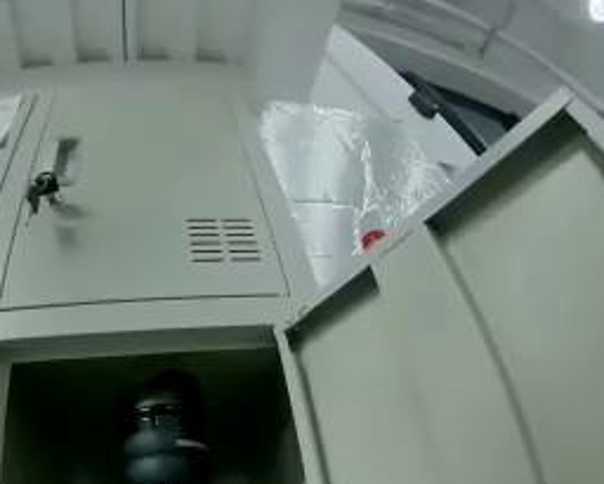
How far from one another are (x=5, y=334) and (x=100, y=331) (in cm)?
8.1

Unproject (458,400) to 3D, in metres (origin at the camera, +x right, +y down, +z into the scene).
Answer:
(0.090, 0.079, 0.186)

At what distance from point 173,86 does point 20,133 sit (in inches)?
10.24

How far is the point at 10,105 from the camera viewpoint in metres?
0.453

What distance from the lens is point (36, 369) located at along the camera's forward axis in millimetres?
231

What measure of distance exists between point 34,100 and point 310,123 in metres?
0.527

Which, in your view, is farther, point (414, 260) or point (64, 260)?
point (64, 260)

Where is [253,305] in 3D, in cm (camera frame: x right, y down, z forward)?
(-4.1, 5.5, 31.5)

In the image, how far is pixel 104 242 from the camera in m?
0.313

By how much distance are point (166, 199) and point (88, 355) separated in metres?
0.193

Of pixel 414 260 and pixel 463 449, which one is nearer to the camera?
pixel 463 449

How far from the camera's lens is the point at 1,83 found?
3.904 ft

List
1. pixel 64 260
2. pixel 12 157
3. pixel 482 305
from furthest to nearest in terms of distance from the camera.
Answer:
pixel 12 157
pixel 64 260
pixel 482 305

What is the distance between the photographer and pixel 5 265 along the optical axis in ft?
0.848

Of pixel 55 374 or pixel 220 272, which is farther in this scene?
pixel 220 272

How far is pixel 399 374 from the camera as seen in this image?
0.226m

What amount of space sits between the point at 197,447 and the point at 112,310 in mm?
143

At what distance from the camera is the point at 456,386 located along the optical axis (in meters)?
0.190

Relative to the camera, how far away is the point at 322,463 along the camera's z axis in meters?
0.247

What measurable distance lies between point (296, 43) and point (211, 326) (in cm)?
148.3

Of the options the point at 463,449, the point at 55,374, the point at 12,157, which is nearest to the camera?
the point at 463,449

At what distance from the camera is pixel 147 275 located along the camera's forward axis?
0.300 meters

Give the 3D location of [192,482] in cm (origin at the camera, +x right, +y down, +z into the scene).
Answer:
(-8.3, 19.9, 24.2)
